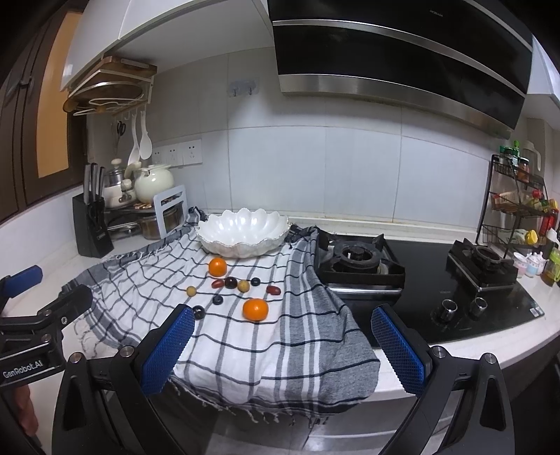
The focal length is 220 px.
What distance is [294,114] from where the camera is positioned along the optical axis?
0.608m

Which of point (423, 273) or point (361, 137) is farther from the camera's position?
point (361, 137)

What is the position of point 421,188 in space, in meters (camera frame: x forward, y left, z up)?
(0.636, -0.488, 0.186)

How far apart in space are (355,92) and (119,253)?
901mm

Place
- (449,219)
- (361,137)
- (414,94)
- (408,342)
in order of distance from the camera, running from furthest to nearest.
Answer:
(449,219), (361,137), (414,94), (408,342)

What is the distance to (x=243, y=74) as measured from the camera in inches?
22.17

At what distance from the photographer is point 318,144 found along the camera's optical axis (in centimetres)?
64.1

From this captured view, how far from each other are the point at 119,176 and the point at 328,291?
0.835 meters

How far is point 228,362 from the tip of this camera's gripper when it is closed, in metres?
0.229

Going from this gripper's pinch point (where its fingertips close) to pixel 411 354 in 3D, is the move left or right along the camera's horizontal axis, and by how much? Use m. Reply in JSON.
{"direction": "right", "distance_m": 0.051}

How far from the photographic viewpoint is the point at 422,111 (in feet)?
1.700

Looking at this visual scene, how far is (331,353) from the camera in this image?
0.955ft

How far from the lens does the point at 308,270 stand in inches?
17.84

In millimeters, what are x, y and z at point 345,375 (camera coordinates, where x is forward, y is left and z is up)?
(247, -86, -185)

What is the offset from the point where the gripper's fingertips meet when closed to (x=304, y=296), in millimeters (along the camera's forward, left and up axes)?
(280, -40, -73)

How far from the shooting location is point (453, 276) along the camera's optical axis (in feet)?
1.499

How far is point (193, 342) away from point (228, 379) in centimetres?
9.5

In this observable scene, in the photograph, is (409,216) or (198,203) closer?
(409,216)

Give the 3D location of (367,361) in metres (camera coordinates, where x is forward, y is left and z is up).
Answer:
(0.262, -0.122, -0.175)

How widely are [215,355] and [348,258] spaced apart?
342mm

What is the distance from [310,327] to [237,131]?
640 millimetres

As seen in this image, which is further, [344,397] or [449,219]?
[449,219]

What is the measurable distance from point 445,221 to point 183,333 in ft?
2.937

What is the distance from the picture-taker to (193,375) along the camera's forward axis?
26.0cm

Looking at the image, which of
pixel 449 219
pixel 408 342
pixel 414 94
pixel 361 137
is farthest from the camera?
pixel 449 219

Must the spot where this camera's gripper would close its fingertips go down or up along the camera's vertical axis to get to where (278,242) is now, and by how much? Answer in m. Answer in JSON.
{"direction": "up", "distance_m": 0.032}

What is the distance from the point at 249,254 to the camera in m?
0.542
